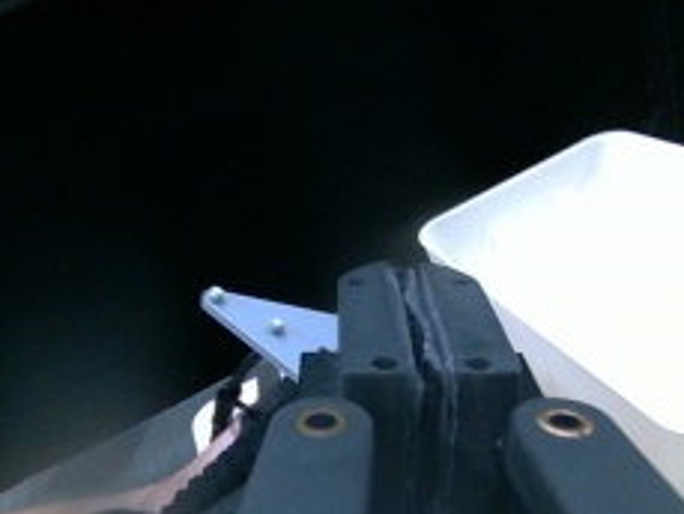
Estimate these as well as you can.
(1) Give me the range from the camera to the point at <557, 276>.
Solution: 51.7cm
(2) Give the depth of the point at <70, 177> relative to the camera.
Solution: 117.3cm
(3) Between the point at <637, 366> and the point at <97, 488>, how much farther out is the latter?
Solution: 113.9cm
(4) For this image, determine the depth of the point at <554, 189>.
Solution: 54.2cm
(5) distance camera the point at <494, 76>
Solution: 139.6cm
(6) Quick sanity check: the point at <303, 52> more than 54cm out from the camera? Write 1 for yes and 0 for no.
Solution: 1
(7) What's the 3D distance the point at <97, 488> to the point at <554, 189>?
Solution: 140.9cm
